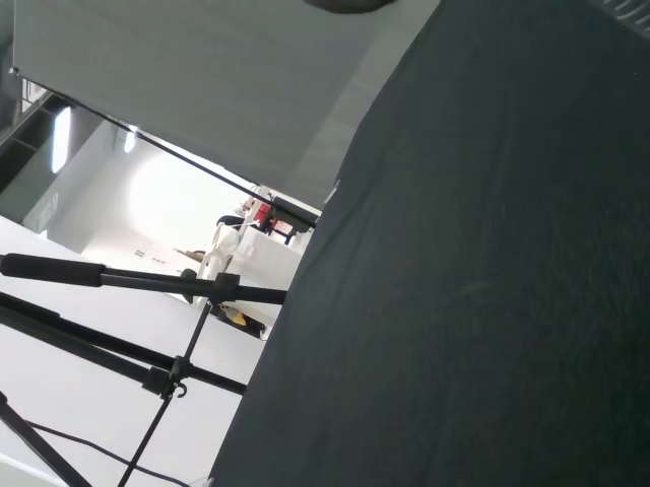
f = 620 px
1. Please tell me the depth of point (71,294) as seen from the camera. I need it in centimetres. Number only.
253
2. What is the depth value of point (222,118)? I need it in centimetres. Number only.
195
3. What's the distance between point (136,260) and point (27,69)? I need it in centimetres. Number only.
558
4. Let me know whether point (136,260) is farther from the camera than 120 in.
yes
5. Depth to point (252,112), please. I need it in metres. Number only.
1.92
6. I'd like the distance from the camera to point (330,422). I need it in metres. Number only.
0.35
